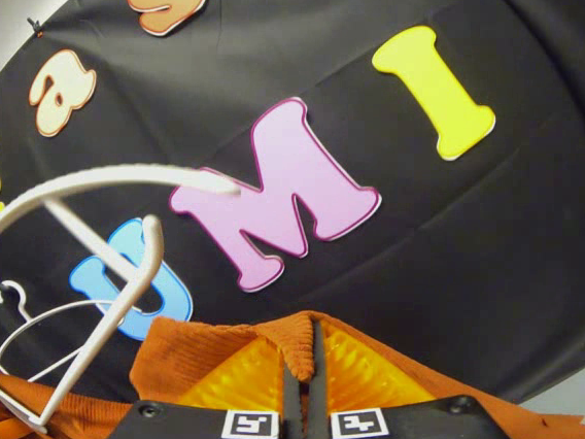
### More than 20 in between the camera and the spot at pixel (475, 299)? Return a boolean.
true

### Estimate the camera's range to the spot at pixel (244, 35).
approx. 23.8 in

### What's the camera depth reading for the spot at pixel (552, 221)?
approx. 24.4 in

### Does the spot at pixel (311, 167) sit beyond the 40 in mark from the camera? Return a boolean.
false

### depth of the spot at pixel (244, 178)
approx. 24.7 in

